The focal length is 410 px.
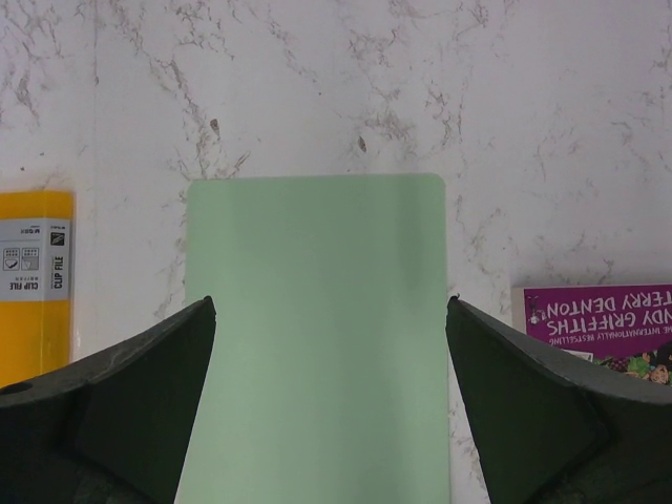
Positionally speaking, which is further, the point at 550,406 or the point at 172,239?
the point at 172,239

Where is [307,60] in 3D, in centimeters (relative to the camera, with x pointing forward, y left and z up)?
(34.8, 2.3, 16.4)

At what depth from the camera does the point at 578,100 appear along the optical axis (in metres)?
0.324

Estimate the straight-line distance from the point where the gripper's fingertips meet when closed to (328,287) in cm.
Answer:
18.7

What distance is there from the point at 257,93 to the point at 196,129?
0.061 metres

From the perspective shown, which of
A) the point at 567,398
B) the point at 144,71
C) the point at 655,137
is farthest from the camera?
the point at 144,71

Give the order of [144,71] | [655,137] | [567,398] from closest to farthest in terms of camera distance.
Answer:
[567,398] < [655,137] < [144,71]

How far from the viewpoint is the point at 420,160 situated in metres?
0.334

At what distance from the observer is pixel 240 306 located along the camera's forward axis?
1.125 feet

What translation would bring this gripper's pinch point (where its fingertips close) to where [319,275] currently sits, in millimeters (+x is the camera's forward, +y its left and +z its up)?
(188, 10, 2)

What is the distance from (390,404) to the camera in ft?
1.068

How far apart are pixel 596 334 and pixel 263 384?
255 mm

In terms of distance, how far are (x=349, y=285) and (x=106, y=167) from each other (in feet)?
0.785

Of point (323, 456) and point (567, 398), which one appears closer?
point (567, 398)

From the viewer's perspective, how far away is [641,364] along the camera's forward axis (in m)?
0.287

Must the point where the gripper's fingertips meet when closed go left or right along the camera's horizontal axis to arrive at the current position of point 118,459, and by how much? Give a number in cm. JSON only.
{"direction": "left", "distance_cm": 4.2}

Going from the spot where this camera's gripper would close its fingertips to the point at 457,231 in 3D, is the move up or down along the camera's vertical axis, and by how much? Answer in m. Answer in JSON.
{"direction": "up", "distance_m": 0.038}

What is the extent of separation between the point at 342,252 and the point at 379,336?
0.074 metres

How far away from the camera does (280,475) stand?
331 mm

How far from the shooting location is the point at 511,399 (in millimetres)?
95

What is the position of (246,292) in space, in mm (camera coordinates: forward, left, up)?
(343, 73, -33)

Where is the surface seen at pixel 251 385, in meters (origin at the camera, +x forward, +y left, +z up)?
(0.338, 0.068, -0.110)

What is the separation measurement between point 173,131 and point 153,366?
0.306 m

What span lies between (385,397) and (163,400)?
0.818 ft

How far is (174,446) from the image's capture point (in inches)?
4.45

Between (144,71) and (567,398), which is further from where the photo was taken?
(144,71)

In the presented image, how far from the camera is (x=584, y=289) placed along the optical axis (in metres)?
0.292
